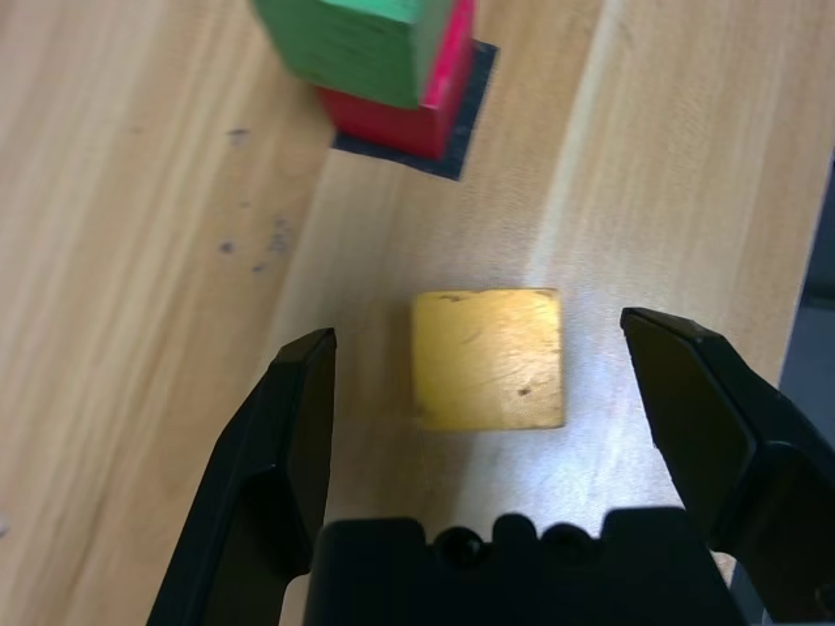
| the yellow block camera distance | 14.3 centimeters |
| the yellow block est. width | 4.2 centimeters |
